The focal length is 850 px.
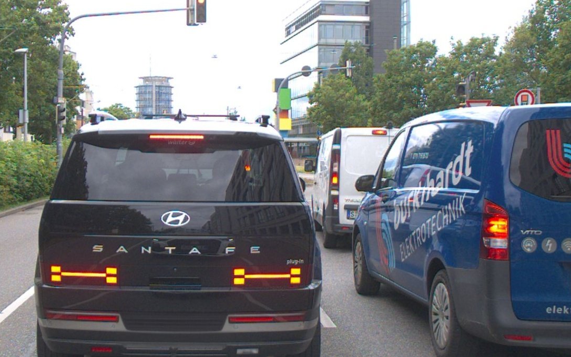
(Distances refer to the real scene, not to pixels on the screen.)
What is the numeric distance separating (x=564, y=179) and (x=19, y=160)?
19.0 metres

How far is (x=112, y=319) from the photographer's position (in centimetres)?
484

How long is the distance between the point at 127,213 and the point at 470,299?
257cm

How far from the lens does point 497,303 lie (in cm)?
572

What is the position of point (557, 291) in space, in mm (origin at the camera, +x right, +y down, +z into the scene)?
(1740, 691, 5661)

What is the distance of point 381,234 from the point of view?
28.5 feet

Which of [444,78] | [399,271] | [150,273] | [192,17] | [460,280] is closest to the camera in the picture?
[150,273]

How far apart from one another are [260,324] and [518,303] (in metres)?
1.79

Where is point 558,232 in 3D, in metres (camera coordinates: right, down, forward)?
(1.75, 0.33, 5.66)

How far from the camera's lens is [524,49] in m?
64.2

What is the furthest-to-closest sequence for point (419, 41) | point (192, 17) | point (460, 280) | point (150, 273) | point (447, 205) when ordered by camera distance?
point (419, 41) → point (192, 17) → point (447, 205) → point (460, 280) → point (150, 273)

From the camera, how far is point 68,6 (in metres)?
58.1

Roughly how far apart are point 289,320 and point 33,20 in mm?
45781

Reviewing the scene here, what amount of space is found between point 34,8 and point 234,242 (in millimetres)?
45884

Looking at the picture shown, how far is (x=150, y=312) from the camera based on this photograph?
4817 millimetres

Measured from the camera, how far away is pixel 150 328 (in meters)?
4.81

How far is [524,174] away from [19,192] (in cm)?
1952

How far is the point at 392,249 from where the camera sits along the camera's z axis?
838 centimetres

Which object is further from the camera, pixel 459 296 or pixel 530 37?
pixel 530 37

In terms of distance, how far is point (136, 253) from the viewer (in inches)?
192

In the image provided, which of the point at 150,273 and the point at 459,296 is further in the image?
the point at 459,296

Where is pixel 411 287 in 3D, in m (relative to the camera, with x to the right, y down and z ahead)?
(1.11, 0.91, 7.67)
